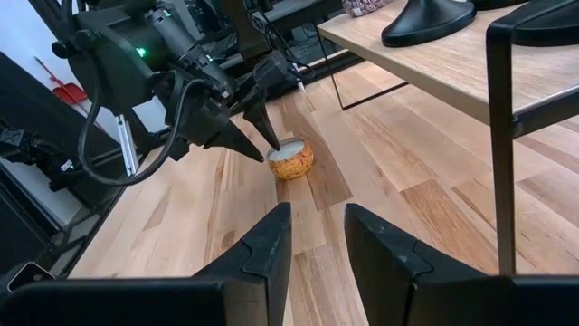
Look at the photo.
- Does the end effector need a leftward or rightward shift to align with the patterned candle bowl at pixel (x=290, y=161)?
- left
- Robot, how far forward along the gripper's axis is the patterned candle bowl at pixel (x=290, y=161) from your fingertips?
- 26.6 cm
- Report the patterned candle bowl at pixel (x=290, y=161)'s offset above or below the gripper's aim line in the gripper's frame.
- 7.6 cm down
